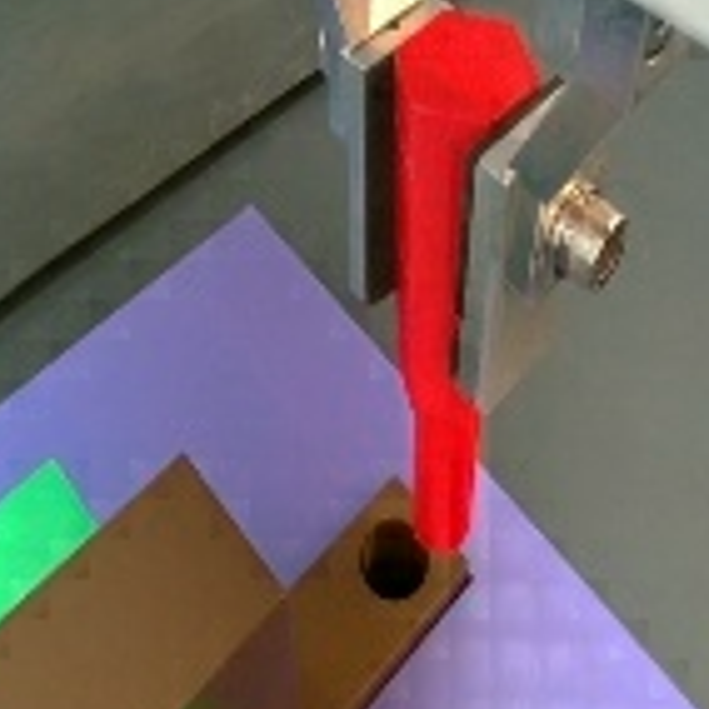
What's the distance to the thin bright red straight rod at <446, 297> from the camera position? 14.0 cm or so.
What's the distance to pixel <706, 322> from the camera position? 33.9 cm or so.
What's the distance to pixel <297, 122> from the camera position? 39.7 cm or so.
